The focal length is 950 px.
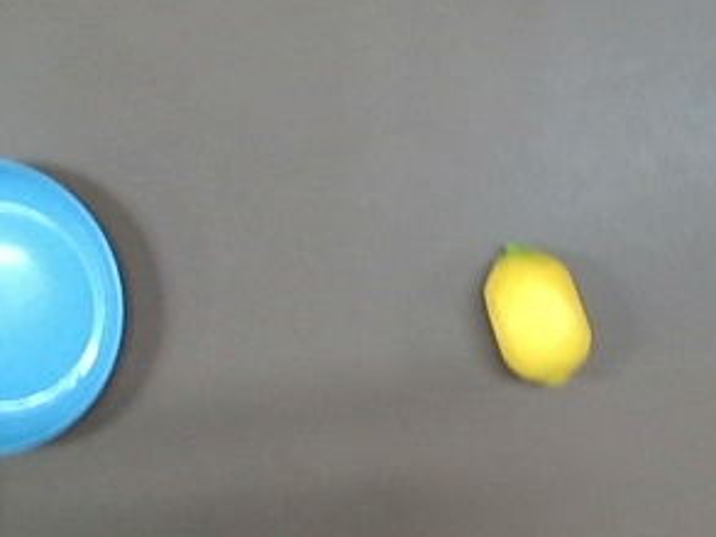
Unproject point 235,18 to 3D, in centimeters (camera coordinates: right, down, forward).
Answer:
(-8.0, -16.8, 64.8)

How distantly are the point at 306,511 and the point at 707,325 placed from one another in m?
0.296

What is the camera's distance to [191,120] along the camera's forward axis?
2.150 feet

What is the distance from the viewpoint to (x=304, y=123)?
642mm

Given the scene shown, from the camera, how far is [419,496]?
0.636 metres

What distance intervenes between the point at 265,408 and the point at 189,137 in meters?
0.190

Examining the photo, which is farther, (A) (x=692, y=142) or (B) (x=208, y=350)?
(B) (x=208, y=350)

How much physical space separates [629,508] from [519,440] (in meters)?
0.086

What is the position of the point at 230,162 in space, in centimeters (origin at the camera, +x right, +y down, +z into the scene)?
(-8.3, -7.1, 65.2)

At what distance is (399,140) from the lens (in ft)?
2.070

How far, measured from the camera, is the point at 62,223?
65.9cm

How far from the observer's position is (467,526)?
2.069ft

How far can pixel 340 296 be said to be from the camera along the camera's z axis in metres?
0.641

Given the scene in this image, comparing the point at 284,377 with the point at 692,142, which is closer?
the point at 692,142

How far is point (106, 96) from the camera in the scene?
2.183 feet

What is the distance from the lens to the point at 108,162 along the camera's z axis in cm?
66.6

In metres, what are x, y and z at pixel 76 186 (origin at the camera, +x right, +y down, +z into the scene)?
(-0.189, -0.056, 0.671)

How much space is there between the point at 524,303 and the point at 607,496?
0.156 m

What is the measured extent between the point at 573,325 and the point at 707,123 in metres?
0.166

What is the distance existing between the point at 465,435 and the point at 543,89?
23.6 cm

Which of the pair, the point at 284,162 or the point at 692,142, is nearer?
the point at 692,142
